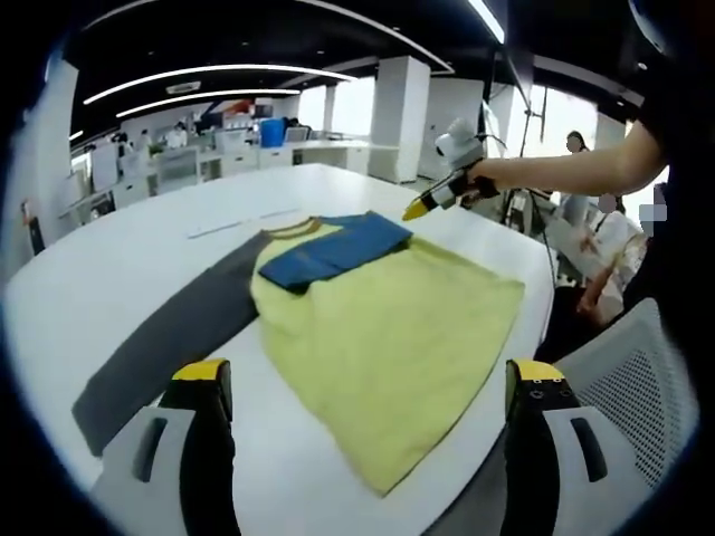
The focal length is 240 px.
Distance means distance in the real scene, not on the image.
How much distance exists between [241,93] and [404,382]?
7590 millimetres

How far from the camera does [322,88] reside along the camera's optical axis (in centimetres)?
522.8

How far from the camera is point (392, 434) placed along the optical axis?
15.3 centimetres

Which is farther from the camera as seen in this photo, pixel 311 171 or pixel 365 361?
pixel 311 171

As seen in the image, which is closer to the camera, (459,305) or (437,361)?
(437,361)

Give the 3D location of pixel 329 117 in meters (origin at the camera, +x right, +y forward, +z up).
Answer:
(-1.048, 5.461, 3.889)

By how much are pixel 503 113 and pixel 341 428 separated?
530.5cm

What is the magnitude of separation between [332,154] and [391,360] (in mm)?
3319

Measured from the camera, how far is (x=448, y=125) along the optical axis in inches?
170.50

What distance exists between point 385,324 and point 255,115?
5.746m

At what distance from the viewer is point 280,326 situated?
0.236m

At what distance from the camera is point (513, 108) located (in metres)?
3.265

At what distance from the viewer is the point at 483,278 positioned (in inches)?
14.42

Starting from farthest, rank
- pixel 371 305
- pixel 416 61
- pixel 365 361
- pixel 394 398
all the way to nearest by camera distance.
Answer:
pixel 416 61 → pixel 371 305 → pixel 365 361 → pixel 394 398

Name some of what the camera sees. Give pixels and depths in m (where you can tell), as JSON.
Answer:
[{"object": "dark grey template", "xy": [168, 335]}, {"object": "brown collar", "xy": [294, 229], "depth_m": 0.454}, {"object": "yellow T-shirt", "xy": [391, 335], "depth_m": 0.251}, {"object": "thin white strip", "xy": [240, 222], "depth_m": 0.468}, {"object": "mesh chair", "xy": [637, 380]}]

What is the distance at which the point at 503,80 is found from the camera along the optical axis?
314.8cm

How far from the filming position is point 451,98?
4.026 m

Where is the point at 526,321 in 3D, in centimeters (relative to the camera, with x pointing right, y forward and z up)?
(23.3, 28.4, -8.6)
